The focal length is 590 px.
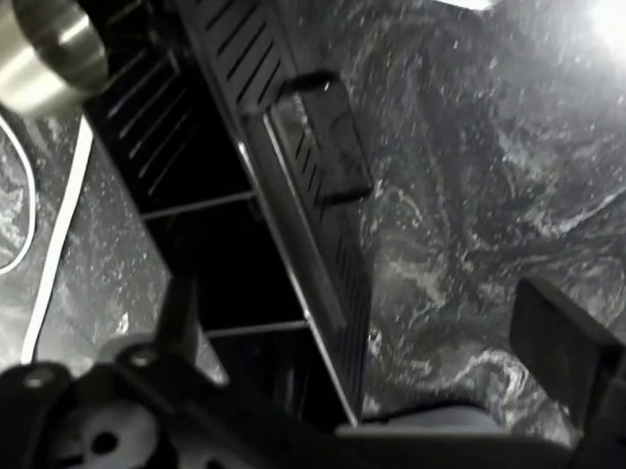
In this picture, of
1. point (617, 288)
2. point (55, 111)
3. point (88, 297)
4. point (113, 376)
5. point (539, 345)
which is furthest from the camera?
point (88, 297)

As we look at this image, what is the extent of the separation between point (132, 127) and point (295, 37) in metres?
0.107

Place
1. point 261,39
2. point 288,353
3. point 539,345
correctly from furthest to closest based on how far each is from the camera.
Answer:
point 288,353 > point 261,39 > point 539,345

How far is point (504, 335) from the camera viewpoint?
1.381ft

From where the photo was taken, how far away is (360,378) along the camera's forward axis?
1.113 ft

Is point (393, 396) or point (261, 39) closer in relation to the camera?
point (261, 39)

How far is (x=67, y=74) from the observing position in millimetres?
190

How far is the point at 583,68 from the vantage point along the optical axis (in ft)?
1.017

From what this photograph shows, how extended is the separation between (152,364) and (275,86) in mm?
198

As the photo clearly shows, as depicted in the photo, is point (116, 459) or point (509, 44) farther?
point (509, 44)

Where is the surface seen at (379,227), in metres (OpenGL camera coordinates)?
(0.041, 0.004, -0.380)

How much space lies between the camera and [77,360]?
500mm

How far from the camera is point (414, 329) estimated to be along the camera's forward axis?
1.400ft

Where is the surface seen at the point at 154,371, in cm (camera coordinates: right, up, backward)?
(-3.0, -2.6, -10.8)

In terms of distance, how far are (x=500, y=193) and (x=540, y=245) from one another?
0.046 meters

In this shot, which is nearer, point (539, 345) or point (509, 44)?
point (539, 345)

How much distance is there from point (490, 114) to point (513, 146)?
0.079 ft

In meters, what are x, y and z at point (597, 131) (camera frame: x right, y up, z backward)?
(0.148, 0.054, -0.328)

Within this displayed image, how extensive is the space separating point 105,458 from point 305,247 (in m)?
0.173

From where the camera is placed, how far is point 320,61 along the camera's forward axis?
1.051 feet

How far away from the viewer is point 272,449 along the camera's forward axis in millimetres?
84

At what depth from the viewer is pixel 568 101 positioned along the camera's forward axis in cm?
32.1

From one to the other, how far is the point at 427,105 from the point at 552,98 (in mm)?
62
